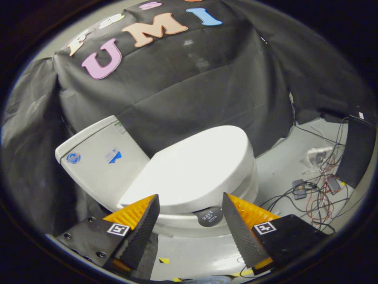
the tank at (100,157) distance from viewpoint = 0.380 m.
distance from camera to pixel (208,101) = 0.705 m.
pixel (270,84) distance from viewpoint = 0.667 m.
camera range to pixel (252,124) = 0.776 m.
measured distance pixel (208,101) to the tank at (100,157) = 0.629 m.
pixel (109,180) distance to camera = 0.377 m.
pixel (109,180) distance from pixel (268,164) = 0.832 m.
